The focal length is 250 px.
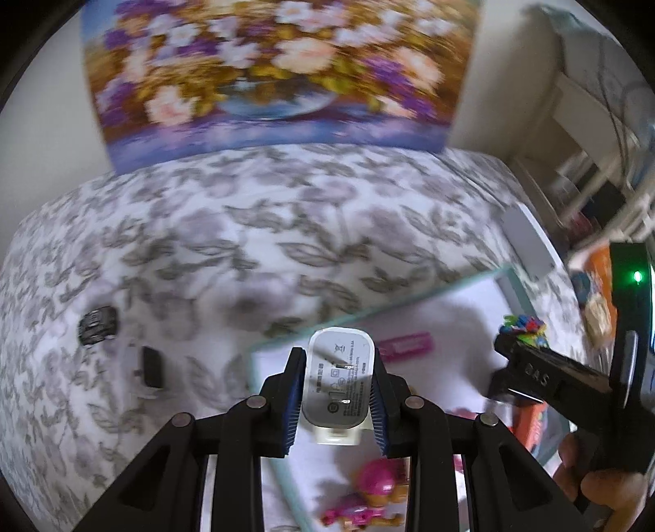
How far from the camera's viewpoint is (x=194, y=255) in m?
0.24

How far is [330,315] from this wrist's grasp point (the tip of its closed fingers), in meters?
0.10

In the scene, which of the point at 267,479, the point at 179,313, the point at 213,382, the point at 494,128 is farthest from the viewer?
the point at 494,128

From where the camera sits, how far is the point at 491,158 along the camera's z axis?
39.4 centimetres

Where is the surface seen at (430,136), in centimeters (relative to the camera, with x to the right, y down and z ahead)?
(16.0, -24.6, 33.3)

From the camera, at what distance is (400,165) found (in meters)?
0.33

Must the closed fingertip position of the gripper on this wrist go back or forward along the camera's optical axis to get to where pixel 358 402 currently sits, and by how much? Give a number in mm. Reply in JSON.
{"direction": "back", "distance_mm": 40}

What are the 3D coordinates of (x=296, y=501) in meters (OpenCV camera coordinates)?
(-0.026, 0.157, 0.134)

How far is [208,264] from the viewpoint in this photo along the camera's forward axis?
0.23 meters

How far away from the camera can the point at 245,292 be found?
8.89 inches

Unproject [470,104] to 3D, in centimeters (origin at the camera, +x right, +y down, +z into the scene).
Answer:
(26.6, -34.9, 32.9)

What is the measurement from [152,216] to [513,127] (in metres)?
0.69

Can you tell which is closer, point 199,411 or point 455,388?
point 199,411

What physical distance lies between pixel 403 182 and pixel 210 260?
0.26 meters

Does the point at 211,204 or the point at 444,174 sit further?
the point at 444,174

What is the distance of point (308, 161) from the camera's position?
0.31 metres

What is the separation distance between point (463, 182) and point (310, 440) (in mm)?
402

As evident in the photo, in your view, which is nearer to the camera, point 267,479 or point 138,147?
point 267,479

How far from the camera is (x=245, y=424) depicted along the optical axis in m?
0.06

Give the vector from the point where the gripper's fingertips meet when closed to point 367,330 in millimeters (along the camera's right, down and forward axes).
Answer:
(32, 3, 88)

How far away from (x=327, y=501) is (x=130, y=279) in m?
0.30

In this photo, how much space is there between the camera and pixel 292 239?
256mm

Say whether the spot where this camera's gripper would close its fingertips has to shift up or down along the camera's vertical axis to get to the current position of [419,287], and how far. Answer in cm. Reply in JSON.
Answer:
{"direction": "up", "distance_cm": 3.6}

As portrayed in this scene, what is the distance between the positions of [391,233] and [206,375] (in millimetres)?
238

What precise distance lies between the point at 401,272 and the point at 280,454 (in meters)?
0.22

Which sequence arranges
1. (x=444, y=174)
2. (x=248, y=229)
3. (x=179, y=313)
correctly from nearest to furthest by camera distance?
(x=179, y=313) < (x=248, y=229) < (x=444, y=174)

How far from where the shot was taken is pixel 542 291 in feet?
0.87
